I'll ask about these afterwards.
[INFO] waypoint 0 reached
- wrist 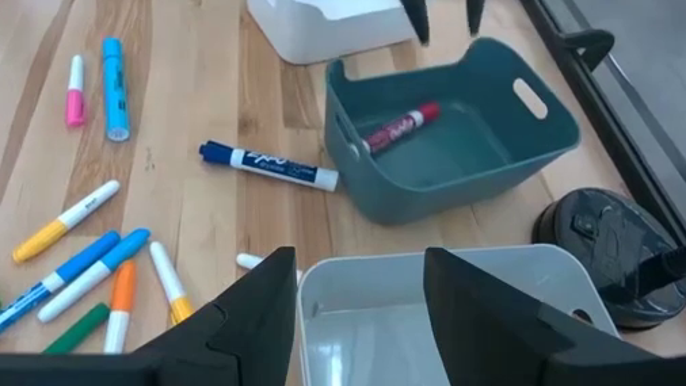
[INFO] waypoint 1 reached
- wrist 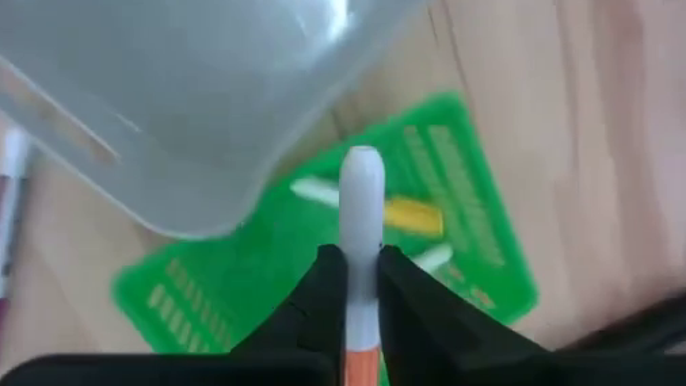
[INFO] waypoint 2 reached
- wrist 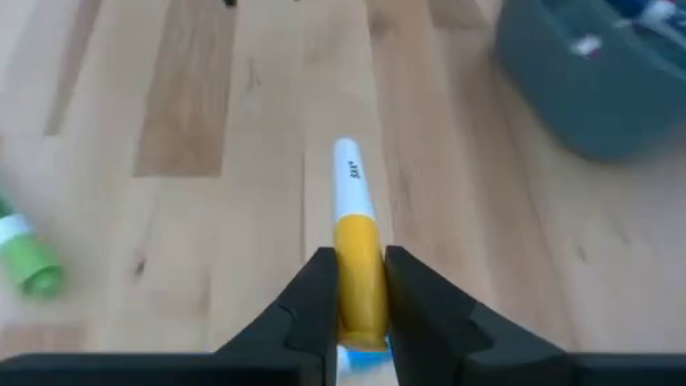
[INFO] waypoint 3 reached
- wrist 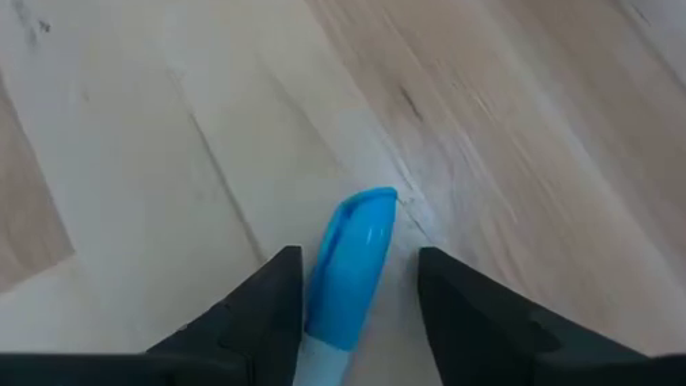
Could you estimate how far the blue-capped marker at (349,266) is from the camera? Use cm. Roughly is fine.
9 centimetres

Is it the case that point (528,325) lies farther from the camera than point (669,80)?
no

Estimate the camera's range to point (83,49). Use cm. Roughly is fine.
11 centimetres

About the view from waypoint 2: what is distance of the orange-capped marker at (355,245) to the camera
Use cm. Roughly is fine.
10 centimetres

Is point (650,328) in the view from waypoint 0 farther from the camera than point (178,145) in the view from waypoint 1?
yes

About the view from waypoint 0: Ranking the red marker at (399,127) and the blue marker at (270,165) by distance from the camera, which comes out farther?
the red marker

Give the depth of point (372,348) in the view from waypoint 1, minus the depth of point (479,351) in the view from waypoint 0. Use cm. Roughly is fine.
2 centimetres

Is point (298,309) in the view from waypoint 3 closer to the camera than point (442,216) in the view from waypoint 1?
yes

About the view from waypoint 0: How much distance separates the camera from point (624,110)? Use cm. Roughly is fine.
202 centimetres

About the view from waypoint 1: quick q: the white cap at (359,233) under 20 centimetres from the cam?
yes

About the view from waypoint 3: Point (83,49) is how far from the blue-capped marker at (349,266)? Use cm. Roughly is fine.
9 centimetres

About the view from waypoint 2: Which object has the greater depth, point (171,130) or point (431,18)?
point (431,18)

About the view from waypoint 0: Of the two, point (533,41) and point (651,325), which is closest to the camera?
point (651,325)

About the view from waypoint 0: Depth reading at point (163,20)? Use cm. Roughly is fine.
47 centimetres

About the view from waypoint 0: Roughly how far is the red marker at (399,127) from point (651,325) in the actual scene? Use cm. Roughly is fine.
26 centimetres

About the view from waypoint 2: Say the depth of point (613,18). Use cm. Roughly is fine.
19 centimetres

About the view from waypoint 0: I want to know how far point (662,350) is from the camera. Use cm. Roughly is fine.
37 centimetres

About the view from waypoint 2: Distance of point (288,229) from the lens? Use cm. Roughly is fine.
21 centimetres

